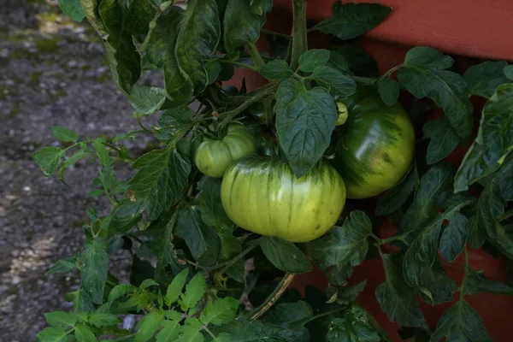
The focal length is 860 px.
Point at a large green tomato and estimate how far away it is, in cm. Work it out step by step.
Position in the image: (282, 198)
Edges: (221, 189), (343, 207)
Span in the image = √((343 - 221)² + (207 - 189)²) = 123 px
Real span ≈ 9.2 cm
Depth = focal length × real span / span in the image = 860 × 9.2 / 123 = 64.3 cm
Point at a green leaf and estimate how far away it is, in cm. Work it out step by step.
Position in the image: (303, 123)
Edges: (300, 82), (305, 173)
Span in the image = √((305 - 300)² + (173 - 82)²) = 91 px
Real span ≈ 6.3 cm
Depth = focal length × real span / span in the image = 860 × 6.3 / 91 = 59.5 cm
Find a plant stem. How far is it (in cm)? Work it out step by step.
Position in the image: (273, 297)
Edges: (251, 320), (293, 274)
Span in the image = √((293 - 251)² + (320 - 274)²) = 62 px
Real span ≈ 5.4 cm
Depth = focal length × real span / span in the image = 860 × 5.4 / 62 = 74.9 cm
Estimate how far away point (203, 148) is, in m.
0.668
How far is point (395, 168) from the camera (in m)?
0.668
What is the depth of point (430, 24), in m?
0.655
